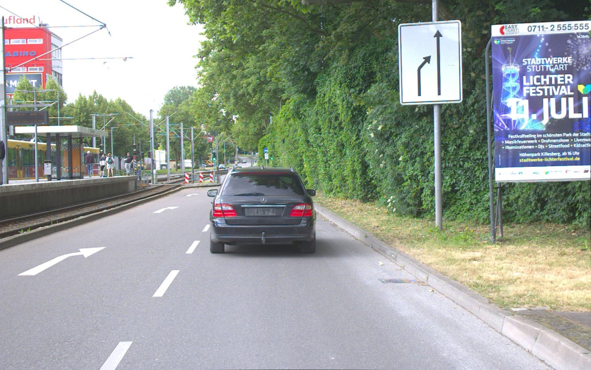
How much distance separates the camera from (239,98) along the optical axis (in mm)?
76595

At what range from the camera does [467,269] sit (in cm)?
1349

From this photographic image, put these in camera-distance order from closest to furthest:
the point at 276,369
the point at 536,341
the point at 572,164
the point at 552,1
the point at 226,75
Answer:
the point at 276,369, the point at 536,341, the point at 572,164, the point at 552,1, the point at 226,75

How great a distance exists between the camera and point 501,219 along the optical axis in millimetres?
21948

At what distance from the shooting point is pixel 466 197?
2322 cm

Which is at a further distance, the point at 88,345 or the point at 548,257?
the point at 548,257

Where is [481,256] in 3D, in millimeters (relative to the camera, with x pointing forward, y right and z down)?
(15315, 2726, 1084)

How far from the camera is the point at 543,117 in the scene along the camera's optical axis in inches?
697

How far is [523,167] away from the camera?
17835 mm

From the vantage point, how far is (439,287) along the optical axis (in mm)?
12987

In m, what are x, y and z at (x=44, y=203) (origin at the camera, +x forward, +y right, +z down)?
(40.60, -9.58, 0.87)

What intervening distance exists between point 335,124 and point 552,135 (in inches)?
727

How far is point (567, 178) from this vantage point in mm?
17685

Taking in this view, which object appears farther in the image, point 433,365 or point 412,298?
point 412,298

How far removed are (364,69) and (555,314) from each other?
943 inches

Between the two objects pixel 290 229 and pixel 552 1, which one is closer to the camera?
pixel 290 229

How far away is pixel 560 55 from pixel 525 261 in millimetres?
4503

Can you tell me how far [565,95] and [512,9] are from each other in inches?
133

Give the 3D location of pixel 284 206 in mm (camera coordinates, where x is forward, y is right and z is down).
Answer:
(16521, -147, 389)

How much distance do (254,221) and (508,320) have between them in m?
7.68

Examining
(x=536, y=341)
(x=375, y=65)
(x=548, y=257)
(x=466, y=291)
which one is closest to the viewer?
(x=536, y=341)

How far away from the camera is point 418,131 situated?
24033 millimetres

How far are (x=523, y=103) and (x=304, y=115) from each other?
33.1m
